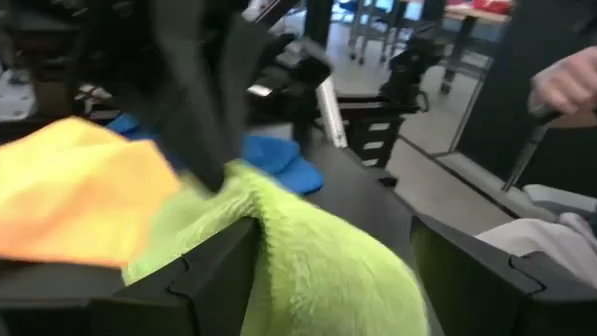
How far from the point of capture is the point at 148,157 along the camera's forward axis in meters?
0.297

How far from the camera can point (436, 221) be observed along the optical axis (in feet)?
0.315

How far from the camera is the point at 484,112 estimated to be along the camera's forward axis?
2.316 metres

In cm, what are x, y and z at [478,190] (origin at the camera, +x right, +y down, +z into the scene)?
(120.6, 15.1, 212.2)

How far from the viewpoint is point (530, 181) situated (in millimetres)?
2027

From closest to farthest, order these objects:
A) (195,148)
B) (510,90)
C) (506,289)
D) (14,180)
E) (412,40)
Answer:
(506,289) → (195,148) → (14,180) → (412,40) → (510,90)

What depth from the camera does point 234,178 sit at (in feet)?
0.362

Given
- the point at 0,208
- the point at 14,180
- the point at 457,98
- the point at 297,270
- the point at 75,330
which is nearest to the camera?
the point at 75,330

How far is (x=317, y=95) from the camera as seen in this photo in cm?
53.7

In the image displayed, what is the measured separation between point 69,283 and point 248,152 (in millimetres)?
218

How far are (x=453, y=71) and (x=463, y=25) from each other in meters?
0.505

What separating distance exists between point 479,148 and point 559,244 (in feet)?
6.052

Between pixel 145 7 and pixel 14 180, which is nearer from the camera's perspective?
pixel 145 7

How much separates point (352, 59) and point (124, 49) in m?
4.651

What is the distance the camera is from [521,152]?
2.061 meters

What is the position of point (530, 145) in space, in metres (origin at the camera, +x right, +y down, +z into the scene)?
(1.464, -0.142, 1.988)

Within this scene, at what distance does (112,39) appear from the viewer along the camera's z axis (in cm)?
12.7

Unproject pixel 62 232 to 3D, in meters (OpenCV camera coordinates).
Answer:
(-0.187, 0.051, 0.257)

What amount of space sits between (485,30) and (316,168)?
3868 mm

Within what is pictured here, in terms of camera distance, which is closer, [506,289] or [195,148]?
[506,289]

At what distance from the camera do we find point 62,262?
254mm

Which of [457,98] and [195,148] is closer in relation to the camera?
[195,148]

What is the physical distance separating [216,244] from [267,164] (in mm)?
311
